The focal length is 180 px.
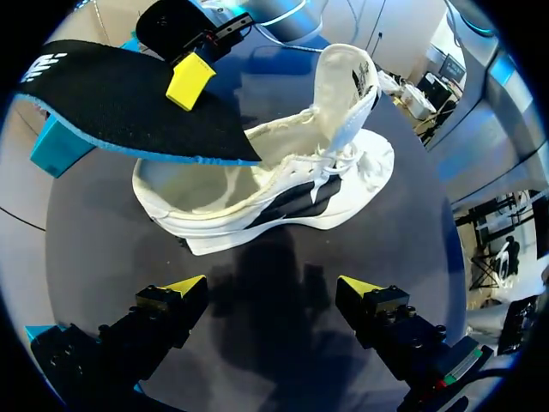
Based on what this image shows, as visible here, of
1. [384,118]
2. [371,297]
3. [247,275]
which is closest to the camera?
[371,297]

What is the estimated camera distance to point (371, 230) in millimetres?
214

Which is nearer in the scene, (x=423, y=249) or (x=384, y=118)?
(x=423, y=249)

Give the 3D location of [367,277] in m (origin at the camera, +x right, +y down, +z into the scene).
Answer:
(0.119, 0.085, 0.195)

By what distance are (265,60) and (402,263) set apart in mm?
501

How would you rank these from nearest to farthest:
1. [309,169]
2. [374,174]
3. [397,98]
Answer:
[309,169], [374,174], [397,98]

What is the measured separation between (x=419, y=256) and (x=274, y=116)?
1.042 ft

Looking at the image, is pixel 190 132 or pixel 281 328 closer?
pixel 190 132

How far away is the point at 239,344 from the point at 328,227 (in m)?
0.176

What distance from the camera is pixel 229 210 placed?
0.416 ft

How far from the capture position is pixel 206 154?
85 millimetres

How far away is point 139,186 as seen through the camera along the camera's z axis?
4.03 inches

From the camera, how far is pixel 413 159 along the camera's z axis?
257 millimetres

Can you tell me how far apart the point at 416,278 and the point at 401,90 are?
93.99 inches

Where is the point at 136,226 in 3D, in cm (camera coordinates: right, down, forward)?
(-19.1, 2.2, 20.2)

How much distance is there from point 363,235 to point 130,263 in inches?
12.42

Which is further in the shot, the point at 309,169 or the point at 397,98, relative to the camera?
the point at 397,98

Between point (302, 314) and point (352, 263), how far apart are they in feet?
0.281

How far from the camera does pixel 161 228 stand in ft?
0.667

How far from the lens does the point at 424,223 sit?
0.720 feet

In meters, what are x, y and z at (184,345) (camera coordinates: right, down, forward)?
(-0.110, 0.169, 0.160)

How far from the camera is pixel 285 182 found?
0.405ft

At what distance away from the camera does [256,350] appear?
0.165 meters
